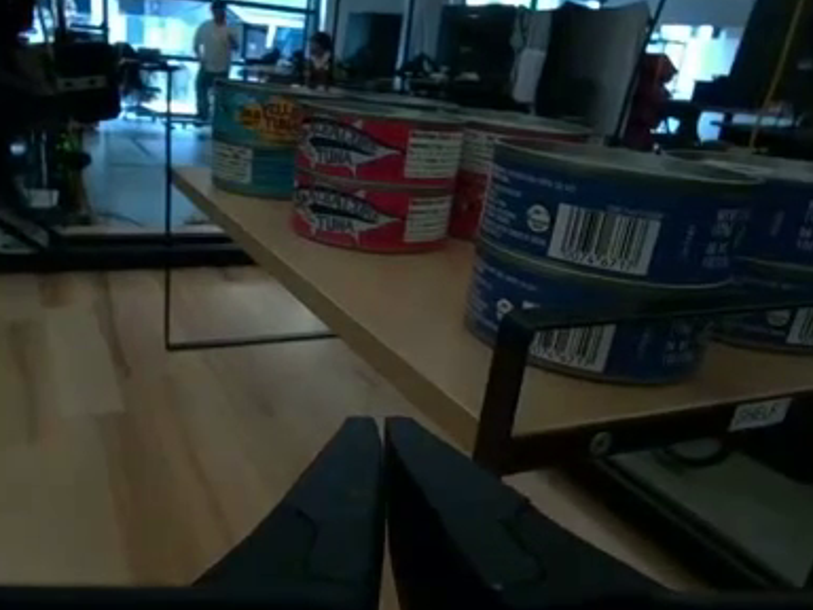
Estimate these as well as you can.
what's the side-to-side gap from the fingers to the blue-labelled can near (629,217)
Right 0.081m
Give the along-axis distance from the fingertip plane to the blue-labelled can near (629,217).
Approximately 0.101m
